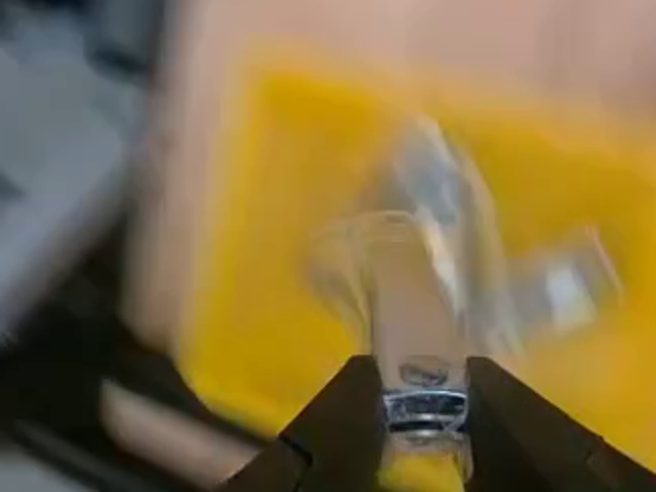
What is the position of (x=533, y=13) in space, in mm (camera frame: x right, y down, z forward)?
(73, -82, 229)

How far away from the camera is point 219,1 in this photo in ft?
0.941

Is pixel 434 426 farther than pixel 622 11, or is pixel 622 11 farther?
pixel 622 11

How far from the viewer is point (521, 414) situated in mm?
79

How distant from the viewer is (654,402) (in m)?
0.214

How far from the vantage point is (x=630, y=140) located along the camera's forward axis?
0.711 feet

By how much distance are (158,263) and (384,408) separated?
9.17 inches

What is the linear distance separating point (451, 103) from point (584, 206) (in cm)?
6.2

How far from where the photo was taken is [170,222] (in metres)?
0.302

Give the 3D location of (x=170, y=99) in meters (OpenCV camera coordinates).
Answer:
(-0.070, -0.065, 0.300)

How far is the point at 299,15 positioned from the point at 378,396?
215mm

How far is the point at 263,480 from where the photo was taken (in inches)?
2.55

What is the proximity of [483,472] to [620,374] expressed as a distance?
160mm

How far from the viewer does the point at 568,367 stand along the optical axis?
0.225m

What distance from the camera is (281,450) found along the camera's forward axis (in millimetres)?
72

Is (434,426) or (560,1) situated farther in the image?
(560,1)

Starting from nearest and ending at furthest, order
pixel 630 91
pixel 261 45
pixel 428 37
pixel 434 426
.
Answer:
1. pixel 434 426
2. pixel 630 91
3. pixel 428 37
4. pixel 261 45

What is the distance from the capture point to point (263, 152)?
0.914ft

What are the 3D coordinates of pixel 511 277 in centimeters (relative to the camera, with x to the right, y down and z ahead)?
(6.3, 1.1, 21.9)

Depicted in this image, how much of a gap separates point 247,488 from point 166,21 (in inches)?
10.79

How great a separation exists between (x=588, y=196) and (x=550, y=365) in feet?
0.200

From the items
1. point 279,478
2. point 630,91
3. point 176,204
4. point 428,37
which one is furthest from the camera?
point 176,204

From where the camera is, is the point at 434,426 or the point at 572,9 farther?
the point at 572,9
